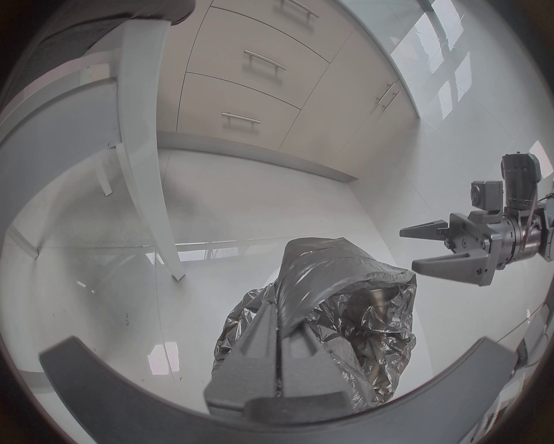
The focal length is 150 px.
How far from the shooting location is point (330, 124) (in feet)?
2.045

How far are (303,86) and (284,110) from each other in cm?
12.3

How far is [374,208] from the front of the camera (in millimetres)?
1018

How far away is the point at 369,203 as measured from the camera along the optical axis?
41.34 inches

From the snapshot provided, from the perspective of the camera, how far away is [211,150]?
0.628 m

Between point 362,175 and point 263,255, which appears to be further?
point 362,175

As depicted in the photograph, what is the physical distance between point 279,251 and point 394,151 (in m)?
1.079

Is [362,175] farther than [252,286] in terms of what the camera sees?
Yes

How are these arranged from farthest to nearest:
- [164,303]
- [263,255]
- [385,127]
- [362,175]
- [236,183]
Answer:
[362,175]
[385,127]
[236,183]
[263,255]
[164,303]

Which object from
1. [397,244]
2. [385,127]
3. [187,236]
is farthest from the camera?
[397,244]

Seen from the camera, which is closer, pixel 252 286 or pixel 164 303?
pixel 164 303

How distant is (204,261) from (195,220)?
13.5 centimetres

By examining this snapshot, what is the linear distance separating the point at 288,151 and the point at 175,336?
0.818 m

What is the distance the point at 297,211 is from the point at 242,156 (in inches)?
15.37

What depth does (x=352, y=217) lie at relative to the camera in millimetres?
906

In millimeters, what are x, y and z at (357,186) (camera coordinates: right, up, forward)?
(670, 301, 1124)

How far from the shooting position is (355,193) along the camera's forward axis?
1.155 metres

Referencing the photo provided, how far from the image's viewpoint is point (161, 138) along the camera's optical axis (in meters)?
0.471

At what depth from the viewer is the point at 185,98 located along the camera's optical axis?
0.361 metres

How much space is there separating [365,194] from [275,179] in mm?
791

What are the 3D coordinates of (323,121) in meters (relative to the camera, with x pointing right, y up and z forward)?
(0.222, 0.473, 0.604)

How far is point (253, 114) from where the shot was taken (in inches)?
19.62

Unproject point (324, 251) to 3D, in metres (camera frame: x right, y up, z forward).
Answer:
(0.029, -0.018, 0.088)
